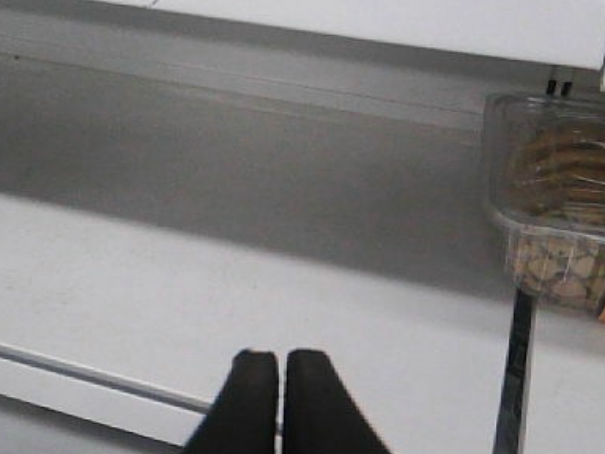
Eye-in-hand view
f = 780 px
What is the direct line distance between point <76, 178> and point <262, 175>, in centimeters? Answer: ~15.7cm
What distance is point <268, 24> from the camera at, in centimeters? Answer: Somewhere near 28.0cm.
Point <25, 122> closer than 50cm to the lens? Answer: Nope.
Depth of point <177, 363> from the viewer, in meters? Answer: Looks like 0.498m.
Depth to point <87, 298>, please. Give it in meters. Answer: Roughly 0.545m.
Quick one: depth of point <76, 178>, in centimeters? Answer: Estimated at 65.2cm.
